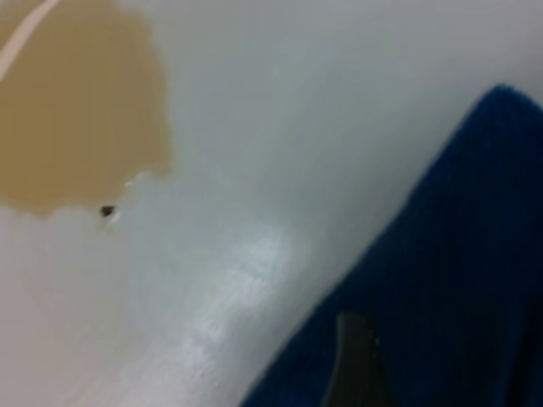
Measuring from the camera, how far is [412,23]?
16.2 centimetres

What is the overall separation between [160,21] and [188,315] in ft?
0.307

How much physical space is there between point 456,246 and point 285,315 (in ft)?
0.183

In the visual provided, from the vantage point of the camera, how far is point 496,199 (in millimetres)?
153

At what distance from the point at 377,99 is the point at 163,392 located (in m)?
0.113

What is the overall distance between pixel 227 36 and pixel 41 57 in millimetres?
60

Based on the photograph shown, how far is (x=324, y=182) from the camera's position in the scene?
16.2 centimetres

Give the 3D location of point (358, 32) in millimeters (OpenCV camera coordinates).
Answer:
(29, -55, 163)

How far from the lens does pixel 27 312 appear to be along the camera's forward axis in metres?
0.164

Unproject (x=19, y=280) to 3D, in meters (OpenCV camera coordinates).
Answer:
(-0.078, 0.023, 0.164)

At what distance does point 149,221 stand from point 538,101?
126 mm

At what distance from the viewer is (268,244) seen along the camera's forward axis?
0.533 feet

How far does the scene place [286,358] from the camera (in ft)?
0.517

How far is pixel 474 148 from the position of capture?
0.512 ft

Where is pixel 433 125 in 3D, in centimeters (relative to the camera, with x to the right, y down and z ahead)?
(5.2, -2.6, 16.2)

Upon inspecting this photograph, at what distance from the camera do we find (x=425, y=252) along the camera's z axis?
0.154 m

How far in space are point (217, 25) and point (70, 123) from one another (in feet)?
0.184

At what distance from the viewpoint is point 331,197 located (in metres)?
0.162
